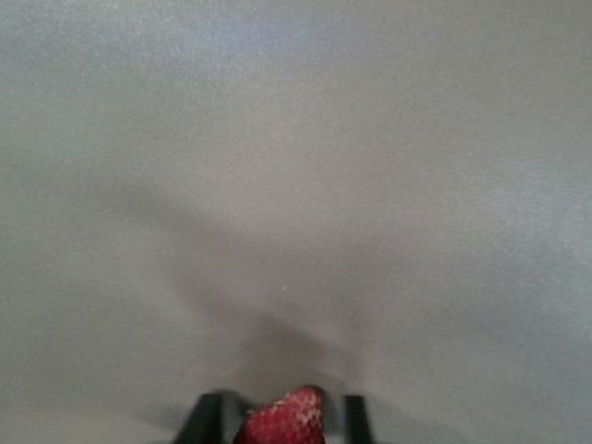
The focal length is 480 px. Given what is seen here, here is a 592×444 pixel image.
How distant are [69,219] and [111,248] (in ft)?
0.053

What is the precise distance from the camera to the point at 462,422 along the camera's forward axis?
0.160 m

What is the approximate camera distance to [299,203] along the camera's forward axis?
15.2 centimetres

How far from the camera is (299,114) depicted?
0.148 meters

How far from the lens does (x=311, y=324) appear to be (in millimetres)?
157

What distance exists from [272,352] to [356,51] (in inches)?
3.94

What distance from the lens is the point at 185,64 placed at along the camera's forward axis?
0.147 m

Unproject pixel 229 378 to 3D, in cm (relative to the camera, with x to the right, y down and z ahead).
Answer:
(-2.3, 5.4, 16.0)

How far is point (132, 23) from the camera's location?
146 millimetres

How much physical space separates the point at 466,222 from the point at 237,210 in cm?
7.4

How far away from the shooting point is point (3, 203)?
6.05 inches

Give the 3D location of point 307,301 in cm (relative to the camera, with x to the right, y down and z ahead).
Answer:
(0.4, 2.6, 15.6)

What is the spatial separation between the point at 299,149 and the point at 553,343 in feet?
0.355

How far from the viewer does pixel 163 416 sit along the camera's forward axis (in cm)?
16.2

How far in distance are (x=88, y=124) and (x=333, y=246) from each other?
0.085 m

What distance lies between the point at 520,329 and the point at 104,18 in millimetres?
165

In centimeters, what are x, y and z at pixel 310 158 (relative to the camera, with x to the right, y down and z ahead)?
(0.5, -2.0, 15.0)

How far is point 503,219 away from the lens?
0.495ft
